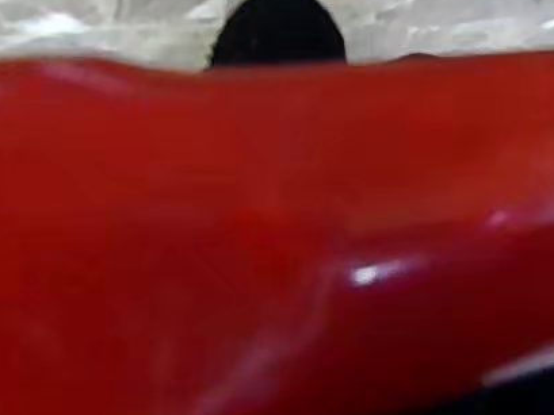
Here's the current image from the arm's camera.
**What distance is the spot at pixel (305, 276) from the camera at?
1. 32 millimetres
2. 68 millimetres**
2

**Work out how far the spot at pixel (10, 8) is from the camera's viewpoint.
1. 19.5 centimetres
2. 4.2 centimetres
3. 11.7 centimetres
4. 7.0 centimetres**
3

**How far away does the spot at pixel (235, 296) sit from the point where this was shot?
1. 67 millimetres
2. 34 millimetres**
1

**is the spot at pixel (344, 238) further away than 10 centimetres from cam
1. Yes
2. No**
2

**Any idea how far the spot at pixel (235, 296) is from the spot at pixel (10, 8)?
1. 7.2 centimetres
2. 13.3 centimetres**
1

